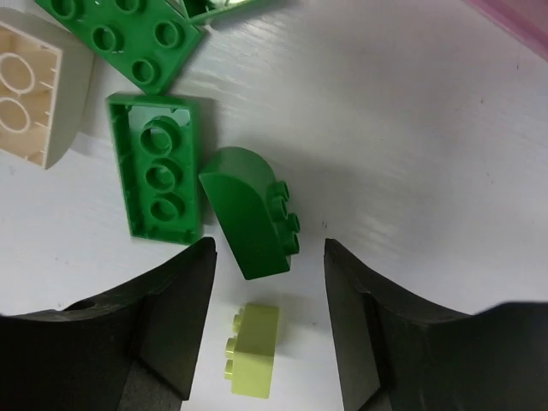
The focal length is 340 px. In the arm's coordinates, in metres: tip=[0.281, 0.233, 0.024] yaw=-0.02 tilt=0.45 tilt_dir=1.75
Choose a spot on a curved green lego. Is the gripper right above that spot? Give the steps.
Curved green lego: pixel (248, 224)
Going straight down, the gripper lands at: (268, 246)
Gap right in the image ~ -0.004 m
Gap up in the image ~ 0.021 m
Image right, in the arm's axes = (cos(yaw), sin(yaw)) = (cos(-0.02), sin(-0.02)) = (1.000, -0.020)
Image up, in the arm's axes = (-sin(yaw), cos(yaw)) = (0.020, 1.000)
Move = gap right * image right + gap up * image up = -0.004 * (1.000, -0.020) + 0.021 * (0.020, 1.000) = (-0.004, 0.021) m
New position = tip + move = (0.281, 0.233) + (-0.004, 0.021) = (0.277, 0.254) m
Distance to move = sqrt((-0.004)**2 + 0.021**2) = 0.021 m
Lined up (within 0.02 m)? 0.021 >= 0.02, so no
